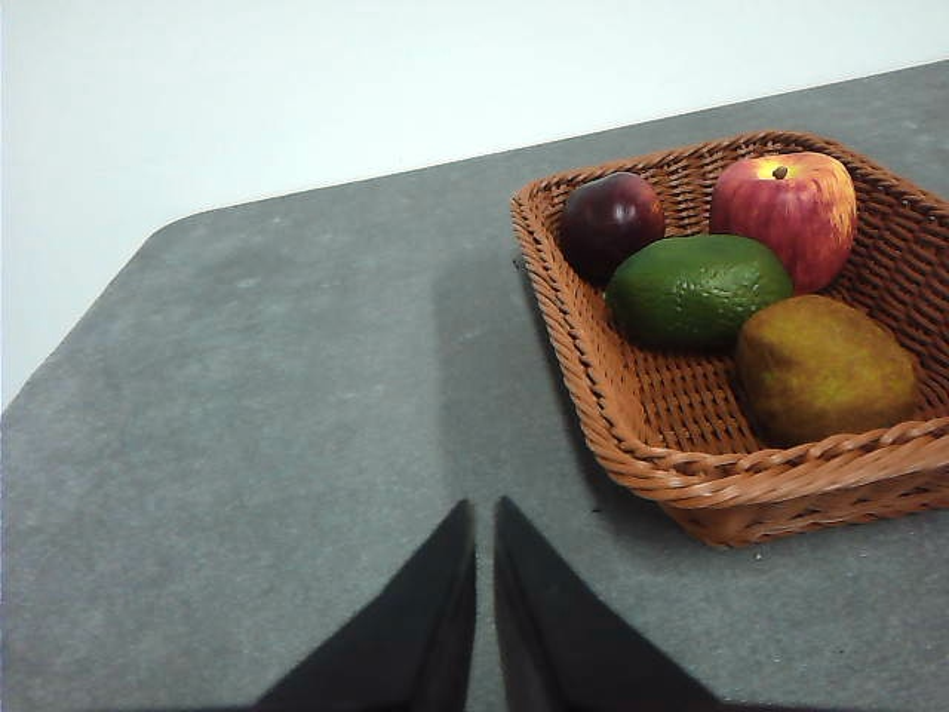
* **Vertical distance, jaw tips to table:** 11.8 cm
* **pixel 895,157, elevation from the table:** 0.0 cm
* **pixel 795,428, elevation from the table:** 3.3 cm
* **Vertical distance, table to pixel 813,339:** 5.5 cm
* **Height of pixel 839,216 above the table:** 5.8 cm
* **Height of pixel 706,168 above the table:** 4.9 cm
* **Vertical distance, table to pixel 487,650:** 0.0 cm
